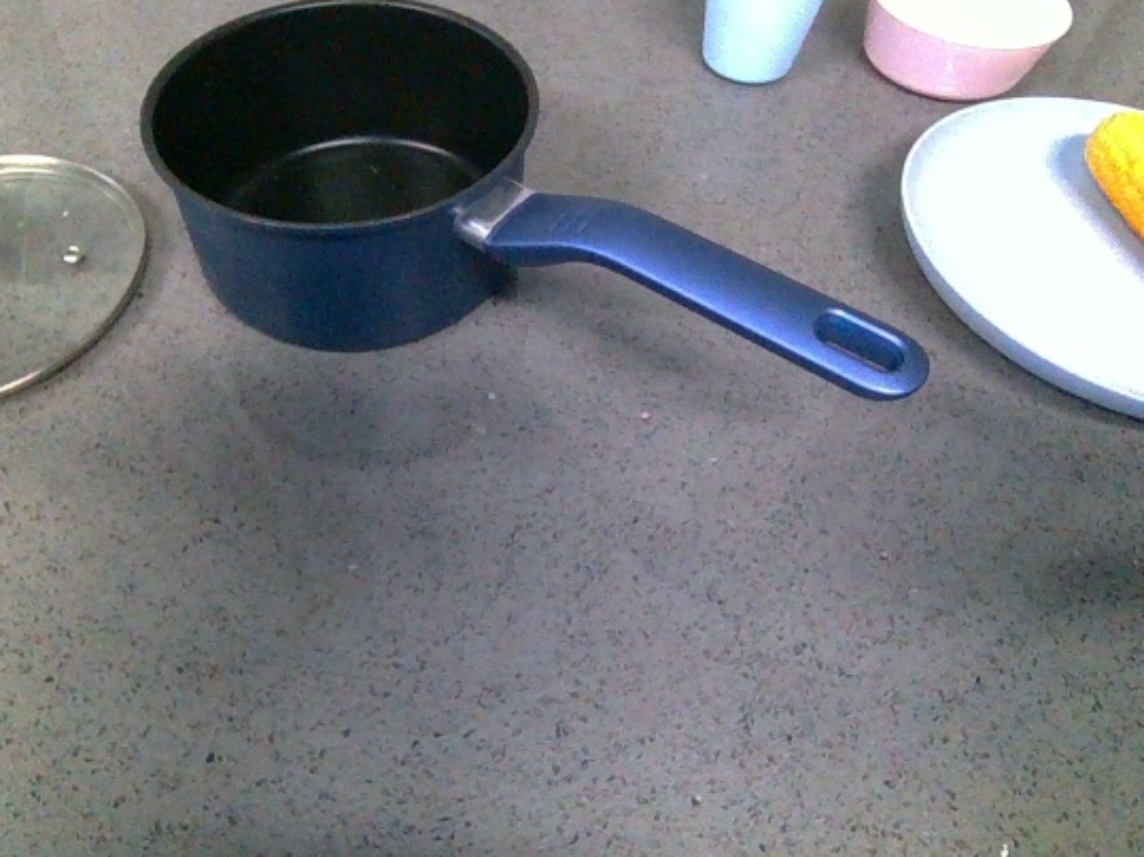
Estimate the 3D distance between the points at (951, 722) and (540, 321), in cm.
22.9
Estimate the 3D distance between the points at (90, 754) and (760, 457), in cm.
27.5
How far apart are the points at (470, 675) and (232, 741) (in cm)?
8.3
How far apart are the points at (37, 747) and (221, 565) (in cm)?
8.1
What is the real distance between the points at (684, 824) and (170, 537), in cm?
21.3
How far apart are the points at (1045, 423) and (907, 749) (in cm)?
17.5
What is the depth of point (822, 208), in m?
0.46
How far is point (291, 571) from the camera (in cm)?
31.8
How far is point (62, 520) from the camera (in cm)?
33.0
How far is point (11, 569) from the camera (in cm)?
31.9
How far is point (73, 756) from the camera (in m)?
0.28
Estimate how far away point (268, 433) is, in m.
0.36
